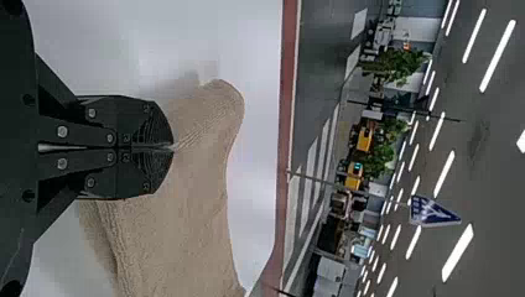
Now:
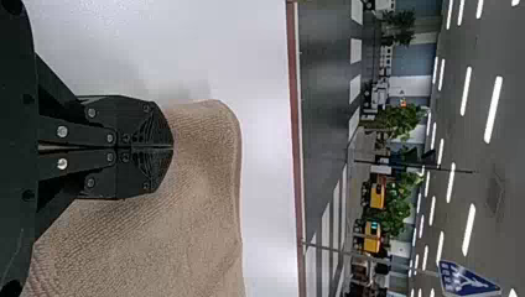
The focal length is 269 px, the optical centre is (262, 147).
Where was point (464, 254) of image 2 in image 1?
[435, 196]
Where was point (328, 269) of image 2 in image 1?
[309, 201]
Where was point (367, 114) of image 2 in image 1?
[367, 54]
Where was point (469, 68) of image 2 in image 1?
[484, 10]
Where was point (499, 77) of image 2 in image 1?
[513, 21]
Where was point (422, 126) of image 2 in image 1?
[420, 74]
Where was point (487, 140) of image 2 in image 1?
[482, 90]
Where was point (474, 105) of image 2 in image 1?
[479, 53]
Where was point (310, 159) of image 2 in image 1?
[303, 91]
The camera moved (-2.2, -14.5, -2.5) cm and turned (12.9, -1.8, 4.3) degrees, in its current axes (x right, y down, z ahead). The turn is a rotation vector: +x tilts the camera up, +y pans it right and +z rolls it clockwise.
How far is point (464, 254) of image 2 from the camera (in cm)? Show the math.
Match in image 1: (435, 196)
Lens distortion: small
Without the rotation = (435, 196) rotated by (-12.9, 1.8, -4.3) degrees = (465, 249)
Parallax in y = 249 - 254 = -5 px, too small to triangulate
Depth by eye ≈ 602.6 cm
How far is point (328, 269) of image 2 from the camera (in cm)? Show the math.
Match in image 1: (309, 201)
Lens distortion: small
Without the rotation = (309, 201) rotated by (-12.9, 1.8, -4.3) degrees = (328, 264)
Parallax in y = 264 - 269 = -5 px, too small to triangulate
Depth by eye ≈ 545.7 cm
